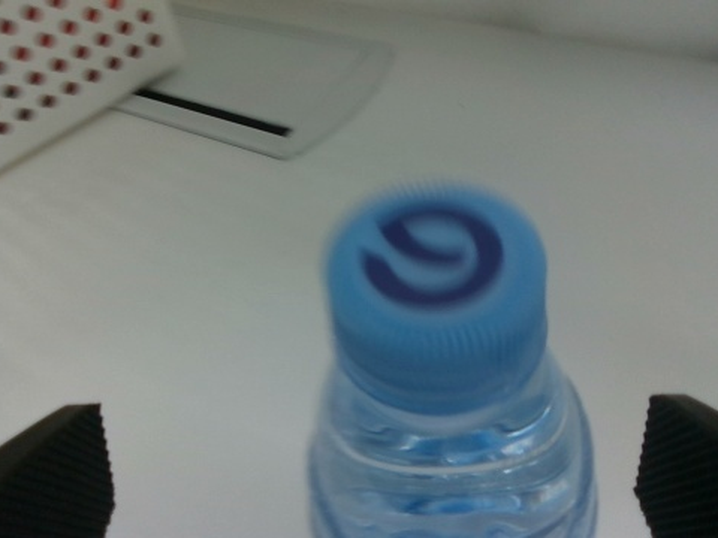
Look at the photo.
Between the spot at (24, 372) and the spot at (9, 248), the object deeper in the scene is the spot at (9, 248).
Between the spot at (403, 70) and the spot at (588, 296), the one that lies farther from the camera is the spot at (403, 70).
Between the spot at (299, 72) and the spot at (343, 338), the greater distance from the camera belongs to the spot at (299, 72).
The direct distance between the spot at (588, 296) and the spot at (343, 338) works out to 4.2 inches.
The spot at (645, 57) has a depth from the camera of 16.2 inches.
The estimated distance from the spot at (299, 72) to the spot at (645, 57) is 8.5 inches.
Straight-line distance, the spot at (403, 70) to the spot at (24, 372): 11.1 inches.
